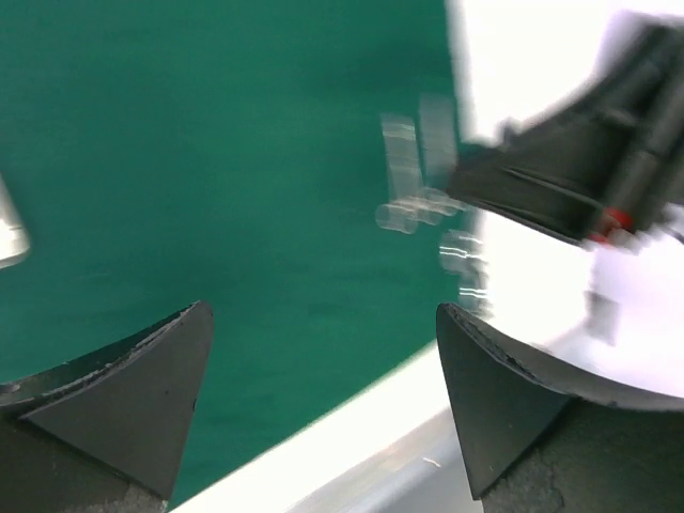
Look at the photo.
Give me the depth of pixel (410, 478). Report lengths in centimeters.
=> 57.4
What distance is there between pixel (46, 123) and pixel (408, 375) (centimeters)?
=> 45.3
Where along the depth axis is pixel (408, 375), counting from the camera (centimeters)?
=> 53.6
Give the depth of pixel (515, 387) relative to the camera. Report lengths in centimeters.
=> 8.3
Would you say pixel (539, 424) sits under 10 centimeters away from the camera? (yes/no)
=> yes
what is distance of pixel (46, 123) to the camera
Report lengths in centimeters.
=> 28.5
